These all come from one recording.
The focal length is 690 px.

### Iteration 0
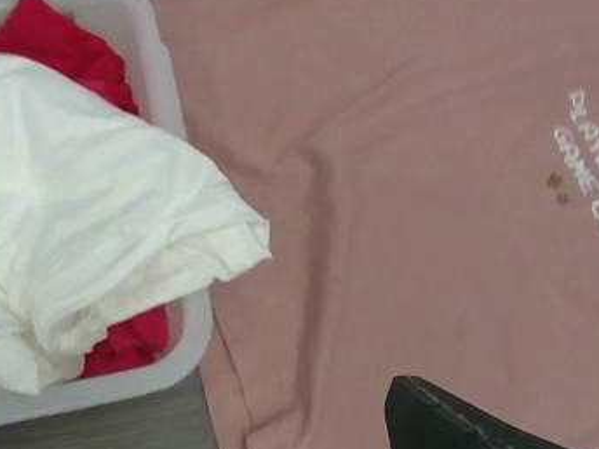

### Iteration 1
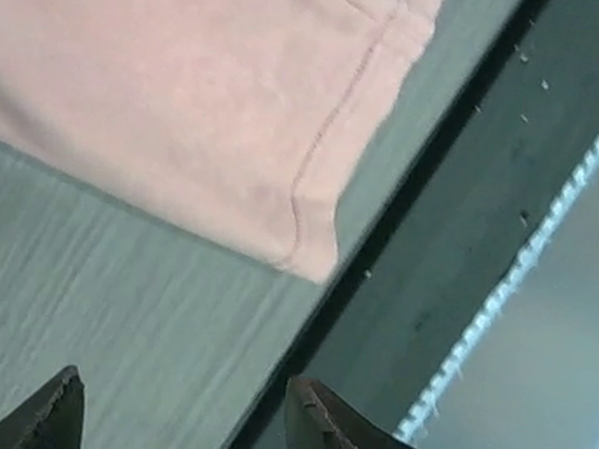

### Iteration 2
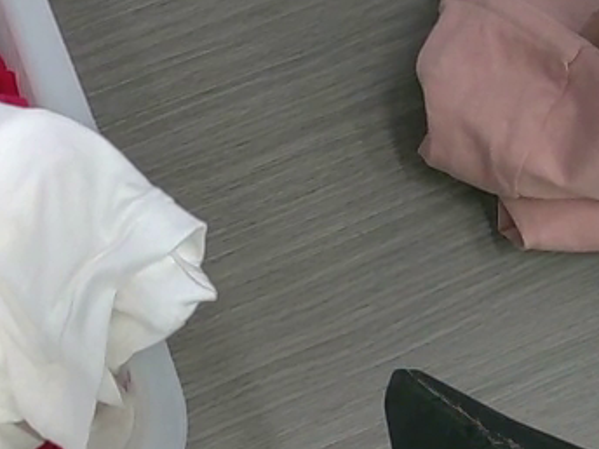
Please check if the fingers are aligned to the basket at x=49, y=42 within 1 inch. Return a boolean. False
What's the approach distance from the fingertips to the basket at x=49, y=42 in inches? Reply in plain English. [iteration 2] Approx. 6.0 inches.
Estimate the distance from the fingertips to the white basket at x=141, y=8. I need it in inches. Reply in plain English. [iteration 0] Approximately 12.7 inches.
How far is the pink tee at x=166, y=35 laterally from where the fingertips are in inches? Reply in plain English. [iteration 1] About 0.3 inches left, I think.
